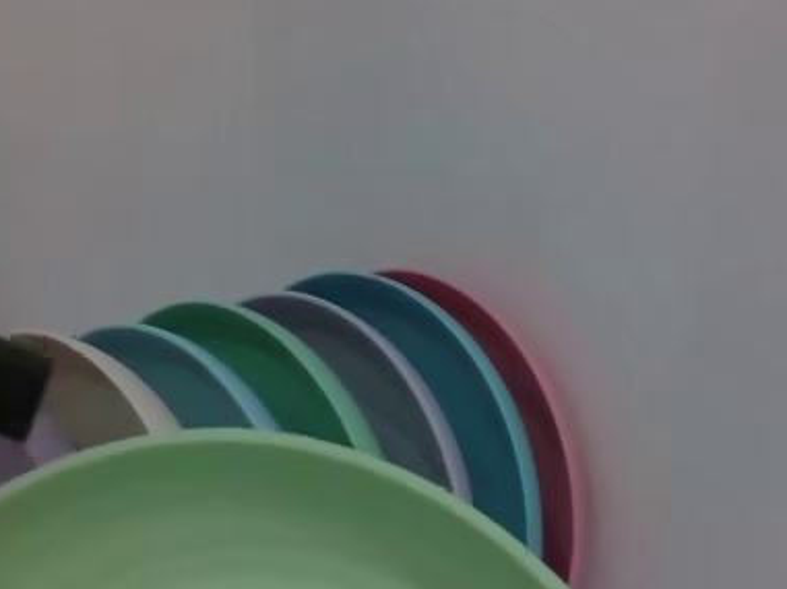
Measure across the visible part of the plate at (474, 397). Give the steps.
Actual span ≈ 11.2 cm
Edge pixels: (348, 273), (538, 497)
Span in the image = sqrt((538 - 348)^2 + (497 - 273)^2) = 294 px
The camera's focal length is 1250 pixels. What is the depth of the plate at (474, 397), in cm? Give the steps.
Distance = focal length * actual span / span in the image = 1250 * 11.2 / 294 = 47.6 cm
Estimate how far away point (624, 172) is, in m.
0.427
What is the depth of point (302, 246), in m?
0.538
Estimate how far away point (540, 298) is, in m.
0.465
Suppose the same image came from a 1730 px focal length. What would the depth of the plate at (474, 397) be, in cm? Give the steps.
Distance = focal length * actual span / span in the image = 1730 * 11.2 / 294 = 65.9 cm
